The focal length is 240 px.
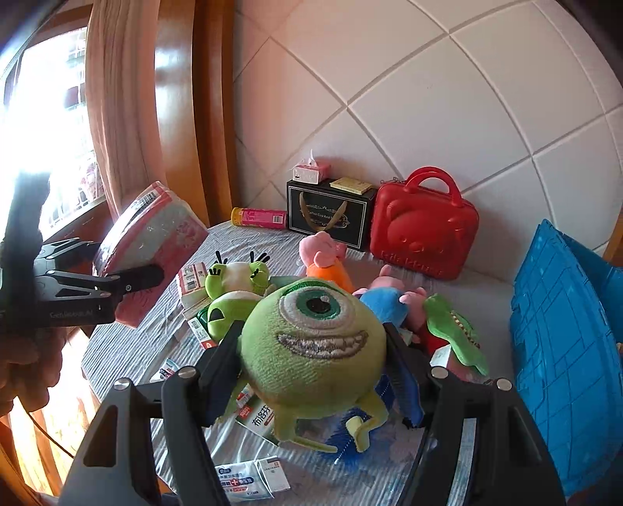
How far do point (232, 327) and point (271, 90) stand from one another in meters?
0.88

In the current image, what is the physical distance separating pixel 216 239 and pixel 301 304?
2.590 feet

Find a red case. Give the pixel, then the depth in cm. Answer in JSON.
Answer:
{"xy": [425, 230], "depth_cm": 56.7}

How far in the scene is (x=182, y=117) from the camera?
0.74 meters

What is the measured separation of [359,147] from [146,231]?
2.304ft

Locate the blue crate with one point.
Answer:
(561,331)

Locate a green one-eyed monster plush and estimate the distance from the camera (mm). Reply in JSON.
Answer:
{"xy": [304, 374], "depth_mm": 78}

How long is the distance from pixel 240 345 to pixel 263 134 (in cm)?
90.8

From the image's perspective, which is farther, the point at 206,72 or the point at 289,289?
the point at 206,72

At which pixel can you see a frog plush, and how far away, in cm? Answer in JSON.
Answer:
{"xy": [238, 280], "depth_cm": 50.9}

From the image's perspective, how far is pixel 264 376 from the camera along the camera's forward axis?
0.08 m

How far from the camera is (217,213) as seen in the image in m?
1.02

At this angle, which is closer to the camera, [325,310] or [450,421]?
[450,421]

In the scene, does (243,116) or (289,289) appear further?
(243,116)

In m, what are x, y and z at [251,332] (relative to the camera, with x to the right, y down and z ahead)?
(-0.024, 0.028, 0.094)

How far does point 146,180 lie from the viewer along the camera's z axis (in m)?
1.35

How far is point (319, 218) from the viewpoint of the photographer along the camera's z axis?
76.1 centimetres

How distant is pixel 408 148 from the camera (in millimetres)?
621

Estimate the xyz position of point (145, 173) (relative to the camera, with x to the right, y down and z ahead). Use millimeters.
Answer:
(-1191, -652, 1328)

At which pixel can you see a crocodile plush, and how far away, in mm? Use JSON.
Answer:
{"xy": [456, 331], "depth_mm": 373}

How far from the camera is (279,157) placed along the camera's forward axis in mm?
845

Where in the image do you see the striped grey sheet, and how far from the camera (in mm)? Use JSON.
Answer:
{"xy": [129, 343], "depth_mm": 443}

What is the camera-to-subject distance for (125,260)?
5.82 inches
